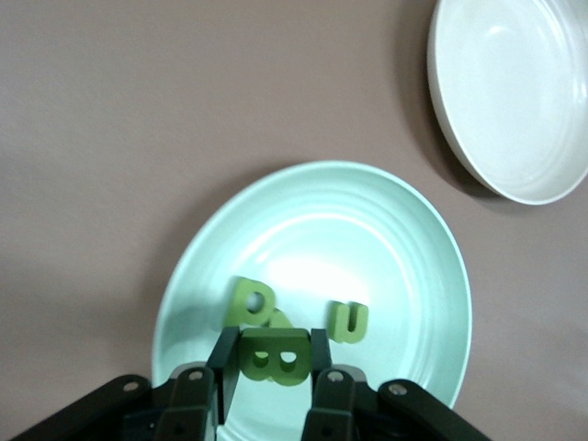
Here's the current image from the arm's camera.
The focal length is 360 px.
Query: If I'm looking through this camera, how far away is the point at (254, 153)? (in centimetres)
Result: 21.1
Query: What distance is there between the point at (6, 141) and the point at (368, 47)? (in centimetres)
Result: 21.7
Query: Depth estimate for the point at (242, 256), please. (in centimetres)
Result: 19.8
Query: Estimate the camera's range to the point at (6, 141). (in centimetres)
Result: 16.5
Query: How far from the camera would you say the point at (561, 71) is? (in centimetres)
Result: 32.0
Query: Can you tell if the point at (281, 274) is more than 10 cm away from the camera?
Result: Yes
Query: What distance is the point at (397, 319) from the camera at? (in centimetres)
Result: 24.5
